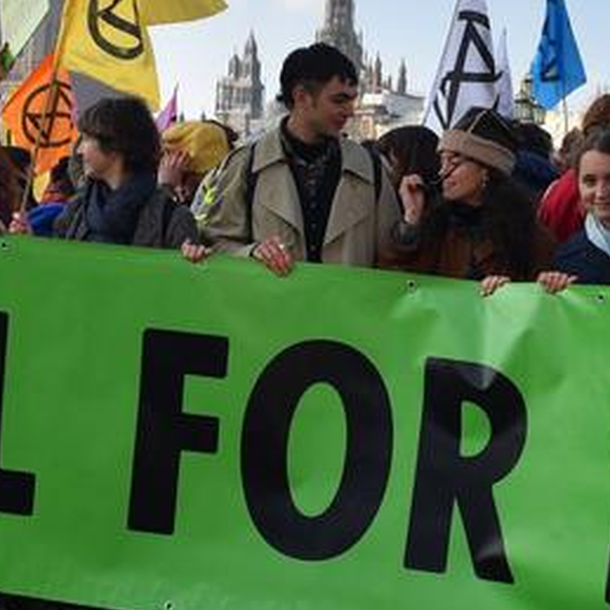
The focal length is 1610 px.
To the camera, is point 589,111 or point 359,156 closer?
point 359,156

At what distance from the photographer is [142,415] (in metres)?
4.55

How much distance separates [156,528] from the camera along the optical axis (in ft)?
14.8

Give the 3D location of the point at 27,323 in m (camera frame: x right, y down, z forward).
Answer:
(-0.80, 0.05, 4.64)

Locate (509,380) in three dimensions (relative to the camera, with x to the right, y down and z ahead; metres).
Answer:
(0.54, 0.19, 4.28)

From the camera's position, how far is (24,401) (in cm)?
463

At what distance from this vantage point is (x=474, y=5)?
1188 centimetres

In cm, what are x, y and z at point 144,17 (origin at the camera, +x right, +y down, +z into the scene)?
(-80, -143, 793)

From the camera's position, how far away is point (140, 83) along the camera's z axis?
7.93 metres

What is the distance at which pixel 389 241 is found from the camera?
4949 millimetres

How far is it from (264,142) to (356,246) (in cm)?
43

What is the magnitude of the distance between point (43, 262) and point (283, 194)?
0.77 m

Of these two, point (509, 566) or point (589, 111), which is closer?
point (509, 566)

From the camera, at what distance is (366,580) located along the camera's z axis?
4.34 m

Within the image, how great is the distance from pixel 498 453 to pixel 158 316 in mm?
1023

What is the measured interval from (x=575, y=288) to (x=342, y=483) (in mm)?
814

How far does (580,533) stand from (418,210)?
114 centimetres

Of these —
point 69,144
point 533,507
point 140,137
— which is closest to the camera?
point 533,507

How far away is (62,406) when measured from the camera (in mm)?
4606

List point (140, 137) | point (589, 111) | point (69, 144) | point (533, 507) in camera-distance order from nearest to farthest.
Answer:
1. point (533, 507)
2. point (140, 137)
3. point (589, 111)
4. point (69, 144)

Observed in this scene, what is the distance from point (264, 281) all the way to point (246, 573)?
79cm

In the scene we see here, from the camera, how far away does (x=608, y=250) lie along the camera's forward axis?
482 centimetres

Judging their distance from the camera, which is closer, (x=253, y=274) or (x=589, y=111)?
(x=253, y=274)
